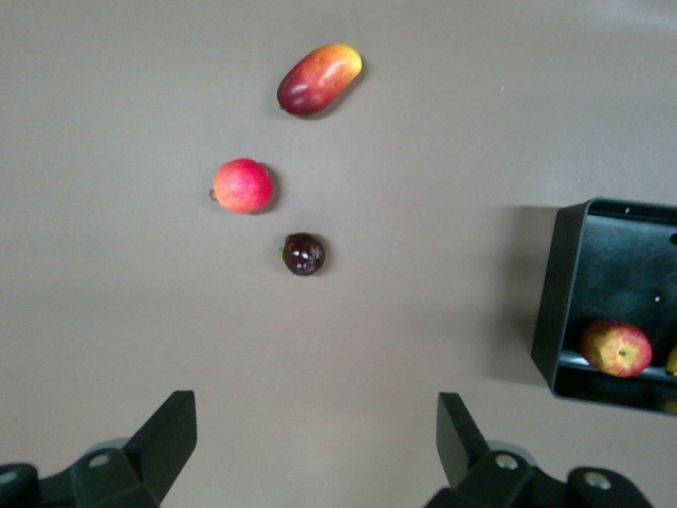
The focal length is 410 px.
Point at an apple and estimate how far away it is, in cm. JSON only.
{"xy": [617, 348], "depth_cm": 50.8}
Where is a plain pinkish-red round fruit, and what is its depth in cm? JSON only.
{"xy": [243, 184], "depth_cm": 54.1}
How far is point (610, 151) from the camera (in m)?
0.544
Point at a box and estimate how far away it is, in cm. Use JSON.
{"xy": [611, 261], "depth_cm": 55.8}
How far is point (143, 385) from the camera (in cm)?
66.6
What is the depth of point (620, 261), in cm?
55.7
